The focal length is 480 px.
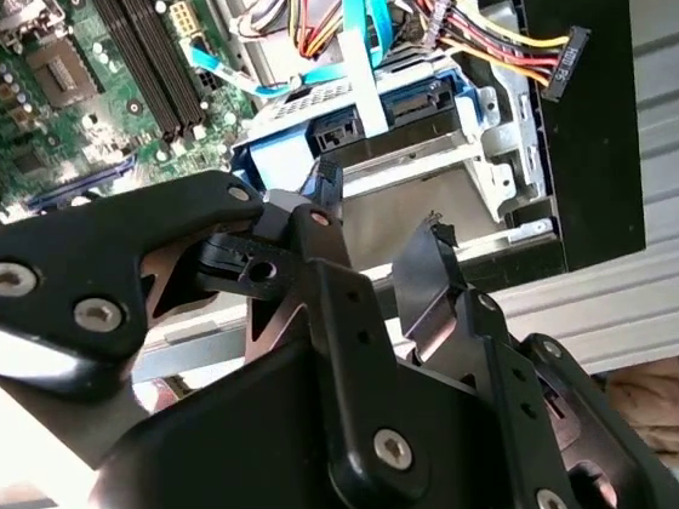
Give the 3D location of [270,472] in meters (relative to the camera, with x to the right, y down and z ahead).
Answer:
(-0.009, 0.028, 0.062)

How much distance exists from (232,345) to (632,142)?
210 mm

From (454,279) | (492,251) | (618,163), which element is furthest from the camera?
(492,251)

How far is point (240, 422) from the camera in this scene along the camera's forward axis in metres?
0.065

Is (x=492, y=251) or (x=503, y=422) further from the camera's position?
(x=492, y=251)

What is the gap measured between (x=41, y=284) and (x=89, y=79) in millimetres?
333

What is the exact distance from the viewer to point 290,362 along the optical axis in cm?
7.8

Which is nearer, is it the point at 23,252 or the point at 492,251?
the point at 23,252

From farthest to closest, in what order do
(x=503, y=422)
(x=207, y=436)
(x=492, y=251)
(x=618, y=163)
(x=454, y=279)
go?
(x=492, y=251)
(x=618, y=163)
(x=454, y=279)
(x=503, y=422)
(x=207, y=436)

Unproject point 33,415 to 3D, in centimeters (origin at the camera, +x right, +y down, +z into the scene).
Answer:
(-3.8, 2.0, 5.9)

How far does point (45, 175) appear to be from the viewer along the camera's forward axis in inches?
14.90

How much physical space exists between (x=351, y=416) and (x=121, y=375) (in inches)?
1.26

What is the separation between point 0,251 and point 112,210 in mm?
21

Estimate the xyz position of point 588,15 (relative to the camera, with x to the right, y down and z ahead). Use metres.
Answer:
(0.089, -0.086, 0.170)

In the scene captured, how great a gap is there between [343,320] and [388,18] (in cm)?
19.5

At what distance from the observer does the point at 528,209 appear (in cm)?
21.6

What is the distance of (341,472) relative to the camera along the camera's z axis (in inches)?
2.49

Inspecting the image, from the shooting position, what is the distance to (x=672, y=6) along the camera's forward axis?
0.321m

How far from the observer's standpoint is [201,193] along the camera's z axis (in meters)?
0.101

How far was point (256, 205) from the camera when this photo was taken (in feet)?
0.360

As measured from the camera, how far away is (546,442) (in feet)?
0.272

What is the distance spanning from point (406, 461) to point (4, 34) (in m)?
0.392
